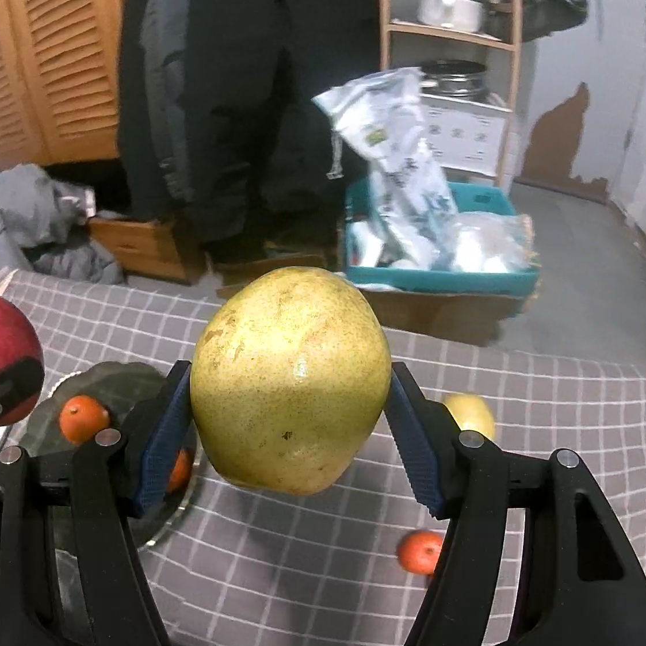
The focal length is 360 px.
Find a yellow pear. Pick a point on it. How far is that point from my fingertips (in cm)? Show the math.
Where the fingertips would meet: at (292, 377), depth ~ 12.9 cm
Yellow pear: at (290, 375), depth ~ 9.1 cm
Ahead = object depth - fingertip depth = 9.1 - 12.9 = -3.8 cm
Right of the fingertips ~ -0.1 cm
Down from the fingertips ~ -1.1 cm
Distance = sqrt(ahead**2 + right**2 + down**2) = sqrt((-3.8)**2 + (-0.1)**2 + (-1.1)**2) = 4.0 cm
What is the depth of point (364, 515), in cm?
28.4
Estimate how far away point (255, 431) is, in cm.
8.9
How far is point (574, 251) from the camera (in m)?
1.057
